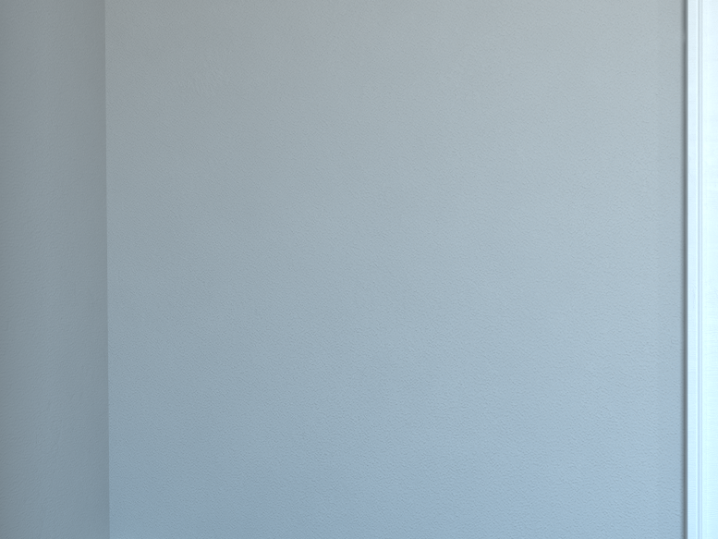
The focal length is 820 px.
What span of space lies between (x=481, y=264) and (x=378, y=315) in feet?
0.97

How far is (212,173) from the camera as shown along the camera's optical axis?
7.36ft

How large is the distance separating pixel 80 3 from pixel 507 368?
4.89 feet

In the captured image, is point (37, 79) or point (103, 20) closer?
point (37, 79)

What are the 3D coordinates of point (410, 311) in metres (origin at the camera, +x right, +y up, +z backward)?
(0.13, -0.11, -2.11)

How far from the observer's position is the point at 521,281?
2.05 metres

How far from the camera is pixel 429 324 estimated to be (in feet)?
6.89

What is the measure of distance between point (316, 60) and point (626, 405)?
3.85 feet

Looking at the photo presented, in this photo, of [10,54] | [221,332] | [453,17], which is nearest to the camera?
[10,54]

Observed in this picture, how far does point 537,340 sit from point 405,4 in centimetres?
92

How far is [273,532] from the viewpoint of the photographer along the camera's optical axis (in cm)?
220

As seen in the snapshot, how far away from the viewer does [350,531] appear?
2150mm

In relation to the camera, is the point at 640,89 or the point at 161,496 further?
the point at 161,496

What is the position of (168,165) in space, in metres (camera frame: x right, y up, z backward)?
(-0.53, 0.29, -2.27)

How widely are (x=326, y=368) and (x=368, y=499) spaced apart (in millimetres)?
359

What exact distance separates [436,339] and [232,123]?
31.6 inches

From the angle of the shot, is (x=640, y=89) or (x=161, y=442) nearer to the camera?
(x=640, y=89)

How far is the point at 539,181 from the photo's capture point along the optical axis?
6.69ft

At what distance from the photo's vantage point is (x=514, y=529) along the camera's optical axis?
2.05m

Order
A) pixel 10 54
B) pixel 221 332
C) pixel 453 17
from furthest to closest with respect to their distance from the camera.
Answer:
pixel 221 332
pixel 453 17
pixel 10 54

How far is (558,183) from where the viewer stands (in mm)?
2028

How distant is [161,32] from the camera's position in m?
2.28

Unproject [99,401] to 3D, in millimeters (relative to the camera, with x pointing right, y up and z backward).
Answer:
(-731, -372, -2273)
